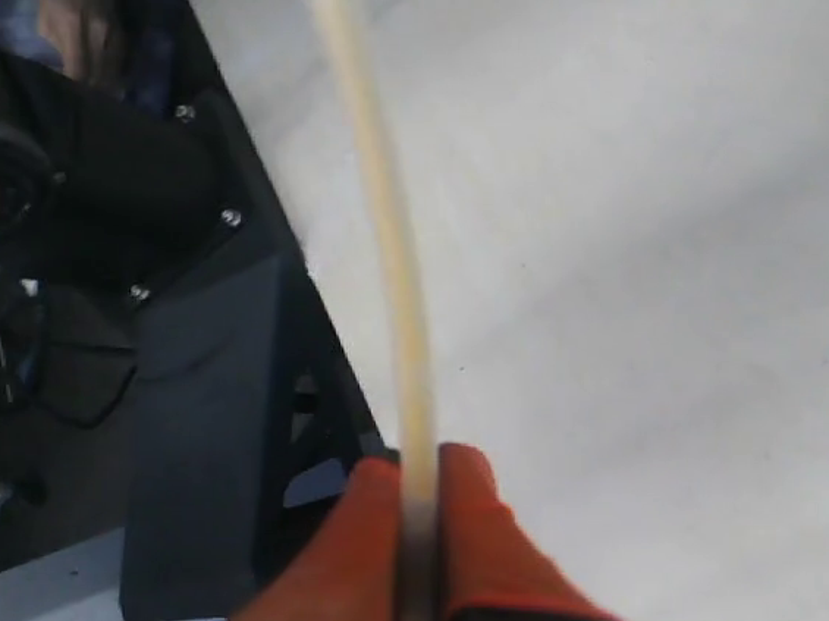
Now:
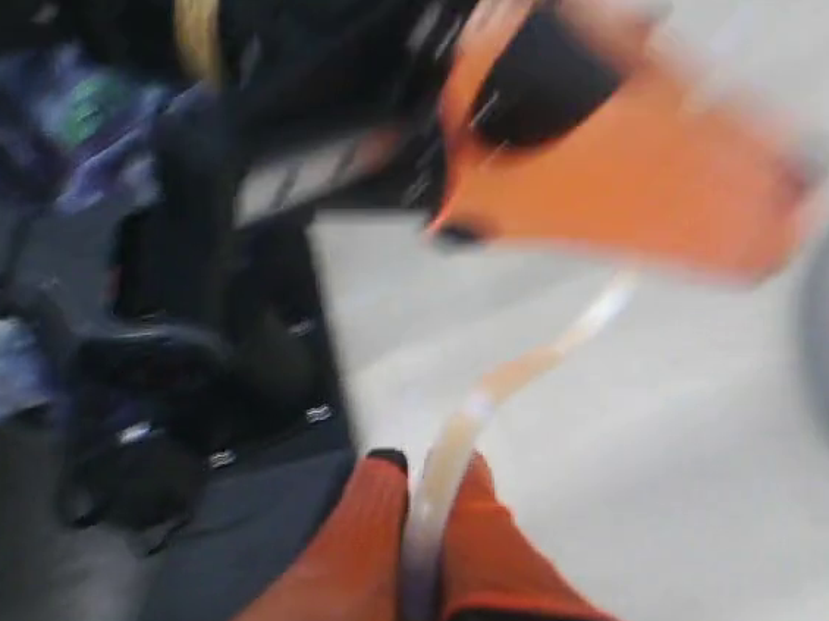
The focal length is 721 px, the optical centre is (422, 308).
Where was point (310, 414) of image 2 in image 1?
[227, 218]
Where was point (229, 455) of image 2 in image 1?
[143, 290]
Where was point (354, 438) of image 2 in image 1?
[288, 238]
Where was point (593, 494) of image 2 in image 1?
[589, 249]
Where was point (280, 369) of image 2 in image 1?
[154, 174]
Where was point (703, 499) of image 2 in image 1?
[741, 226]
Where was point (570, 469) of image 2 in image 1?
[555, 222]
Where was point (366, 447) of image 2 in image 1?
[304, 246]
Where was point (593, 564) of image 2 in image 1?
[597, 341]
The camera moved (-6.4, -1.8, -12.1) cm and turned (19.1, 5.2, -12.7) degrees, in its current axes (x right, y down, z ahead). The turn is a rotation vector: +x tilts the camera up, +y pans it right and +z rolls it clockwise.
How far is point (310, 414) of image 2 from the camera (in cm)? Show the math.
In image 1: (227, 218)
Lens distortion: small
Without the rotation = (227, 218) rotated by (-19.1, -5.2, 12.7) degrees = (152, 410)
Shift in x = 152 - 310 = -158 px
Pixels from centre = 152 - 422 = -270 px
Depth = (focal length * move right - pixels from centre * move ahead) / shift = (721 * (-6.4) - (-270) * (-12.1)) / (-158) = (-4614.4 - 3267) / (-158) = -7881.4 / (-158) = 49.9 cm
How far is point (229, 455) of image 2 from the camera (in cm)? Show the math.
In image 1: (143, 290)
Lens distortion: small
Without the rotation = (143, 290) rotated by (-19.1, -5.2, 12.7) degrees = (37, 465)
Shift in x = 37 - 229 = -192 px
Pixels from centre = 37 - 422 = -385 px
Depth = (focal length * move right - pixels from centre * move ahead) / shift = (721 * (-6.4) - (-385) * (-12.1)) / (-192) = (-4614.4 - 4658.5) / (-192) = -9272.9 / (-192) = 48.3 cm
